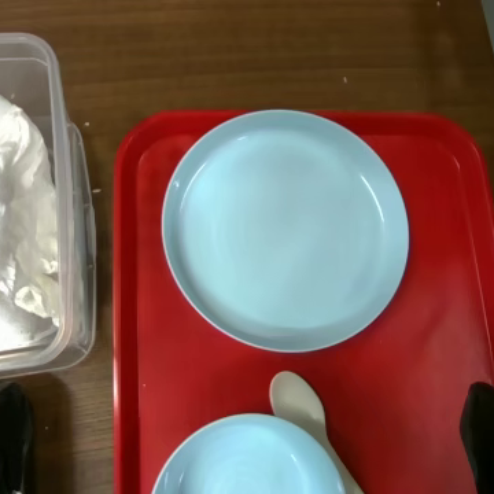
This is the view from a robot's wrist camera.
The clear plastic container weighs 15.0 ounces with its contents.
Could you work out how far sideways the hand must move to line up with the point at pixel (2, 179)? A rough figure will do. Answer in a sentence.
Centering the tool tip on the point at pixel (2, 179) calls for a sideways translation of 146 millimetres left.
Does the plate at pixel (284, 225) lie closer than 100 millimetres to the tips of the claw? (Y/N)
N
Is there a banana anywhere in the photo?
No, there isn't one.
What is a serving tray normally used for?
It is normally used for carrying food and dishes.
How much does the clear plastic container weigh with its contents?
It weighs 15.0 ounces.
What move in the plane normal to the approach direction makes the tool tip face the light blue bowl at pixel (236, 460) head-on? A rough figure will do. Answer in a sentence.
Before approaching the light blue bowl at pixel (236, 460), the arm must first move 8 millimetres left and 185 millimetres down.
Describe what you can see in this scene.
A red tray sits on a brown wood-grain table, holding two light blue dishes and a pale spoon-like utensil. To the left is a clear plastic container with crumpled white material inside. Dark gripper parts show at the lower left and right edges.
